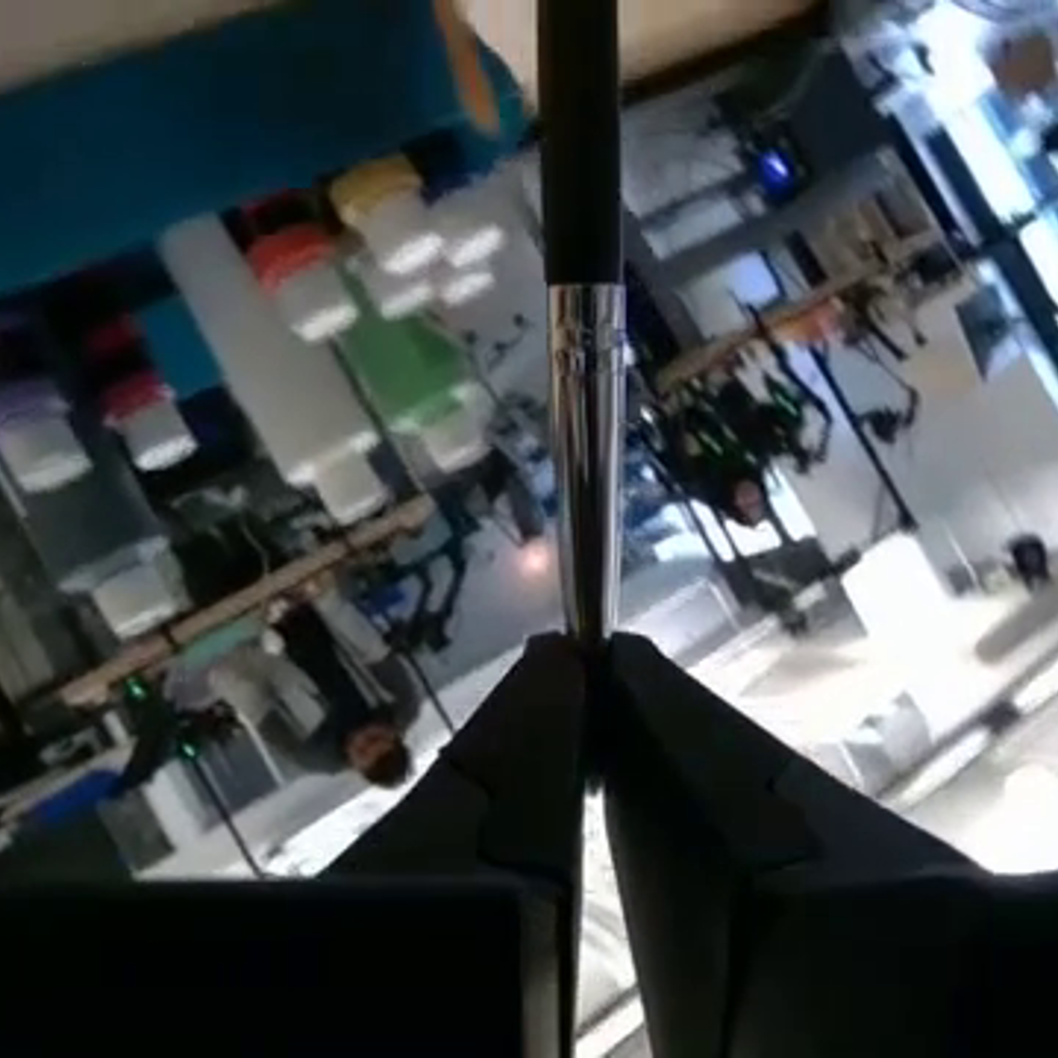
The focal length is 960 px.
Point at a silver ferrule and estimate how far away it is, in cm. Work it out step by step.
Pixel: (586, 307)
Edge pixels: (589, 286), (589, 645)
Size in pixels = 645 - 286 = 359 px
True size ≈ 3.7 cm
Distance from the camera = focal length × true size / size in pixels = 960 × 3.7 / 359 = 9.9 cm
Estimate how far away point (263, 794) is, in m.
3.863
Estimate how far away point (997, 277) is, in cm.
406.1
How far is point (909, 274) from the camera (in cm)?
374.1
